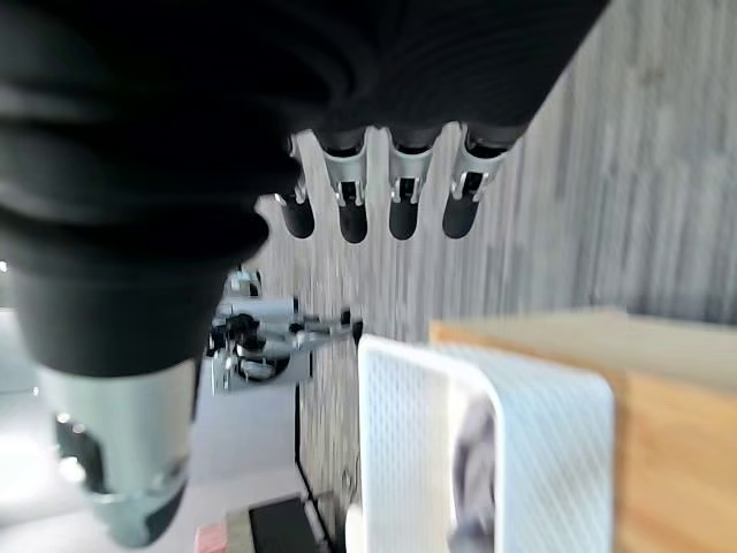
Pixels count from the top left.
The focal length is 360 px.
From where the picture was taken, the spot at (121,391) is about 2.6 in away.
Between the spot at (20,260) and the spot at (514,440), the nearer to the camera turns out to be the spot at (20,260).
Depth-wise, of the spot at (76,331) and the spot at (555,196), the nearer is the spot at (76,331).
Measured from the camera, the spot at (428,118) is 3.1 in away.
Straight-line distance, the spot at (76,331) to the spot at (514,440): 9.6 in.
The distance from the camera to the spot at (350,113) comes out to 3.0 in.
